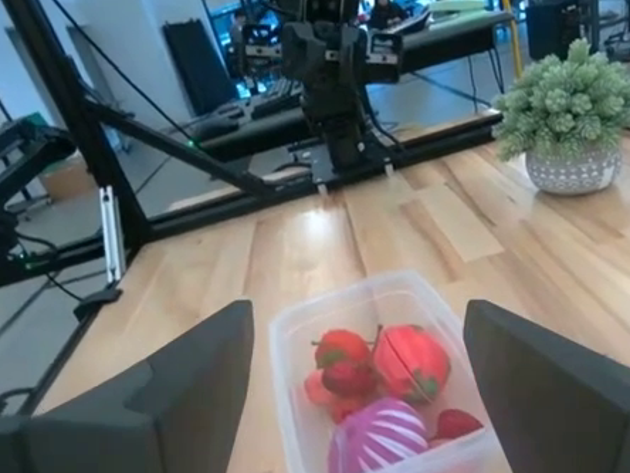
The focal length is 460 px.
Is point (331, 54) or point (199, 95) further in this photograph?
point (199, 95)

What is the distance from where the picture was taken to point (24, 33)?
60.5cm

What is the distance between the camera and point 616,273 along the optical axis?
14.28 inches

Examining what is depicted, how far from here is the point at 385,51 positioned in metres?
0.54

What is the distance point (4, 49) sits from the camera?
14.926 ft

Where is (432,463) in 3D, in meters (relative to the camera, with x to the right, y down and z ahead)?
(0.054, 0.105, 0.211)

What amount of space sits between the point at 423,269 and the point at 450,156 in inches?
12.08

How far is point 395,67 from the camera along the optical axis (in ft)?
1.77

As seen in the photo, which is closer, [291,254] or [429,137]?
[291,254]

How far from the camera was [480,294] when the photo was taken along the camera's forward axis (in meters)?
0.39

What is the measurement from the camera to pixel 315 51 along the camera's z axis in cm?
47.3

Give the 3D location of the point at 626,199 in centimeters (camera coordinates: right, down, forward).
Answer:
(31.3, -3.7, 45.2)

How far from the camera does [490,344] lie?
93mm

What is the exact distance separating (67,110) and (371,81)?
1.407 ft

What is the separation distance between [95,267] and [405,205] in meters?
0.49

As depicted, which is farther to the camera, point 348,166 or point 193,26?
point 193,26

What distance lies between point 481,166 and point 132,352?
49.4 centimetres
